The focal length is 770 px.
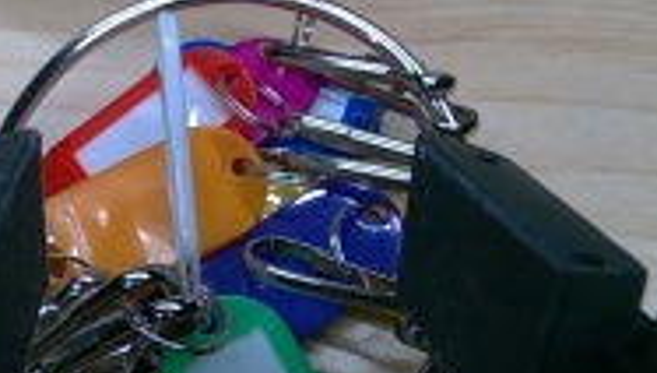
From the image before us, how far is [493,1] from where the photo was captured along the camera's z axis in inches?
7.07

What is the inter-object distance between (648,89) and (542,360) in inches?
4.34

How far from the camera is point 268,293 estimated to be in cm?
12.7

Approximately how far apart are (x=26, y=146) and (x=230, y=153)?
0.160ft

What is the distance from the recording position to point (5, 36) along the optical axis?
0.16m

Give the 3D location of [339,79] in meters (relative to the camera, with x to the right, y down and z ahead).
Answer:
(0.001, -0.020, 0.147)

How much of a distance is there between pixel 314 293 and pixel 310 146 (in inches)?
1.16

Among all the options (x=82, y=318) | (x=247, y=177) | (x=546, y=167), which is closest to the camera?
(x=82, y=318)

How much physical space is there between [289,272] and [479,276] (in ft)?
0.14

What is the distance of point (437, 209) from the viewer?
0.314 feet

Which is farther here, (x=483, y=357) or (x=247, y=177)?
(x=247, y=177)

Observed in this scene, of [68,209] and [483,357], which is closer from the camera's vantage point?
[483,357]

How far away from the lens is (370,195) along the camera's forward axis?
5.42 inches

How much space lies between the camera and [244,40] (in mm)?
152

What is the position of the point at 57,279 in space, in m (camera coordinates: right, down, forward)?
(-0.045, 0.016, 0.122)

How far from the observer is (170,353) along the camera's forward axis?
0.384 feet

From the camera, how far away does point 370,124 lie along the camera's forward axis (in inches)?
5.84

